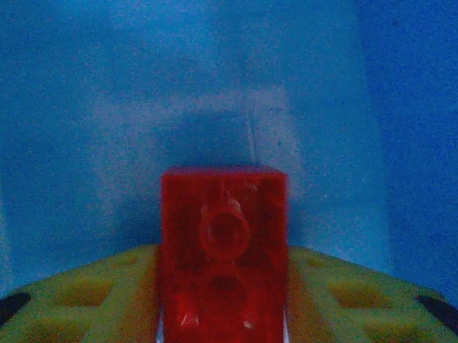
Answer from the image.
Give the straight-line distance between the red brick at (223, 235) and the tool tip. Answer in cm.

1.5

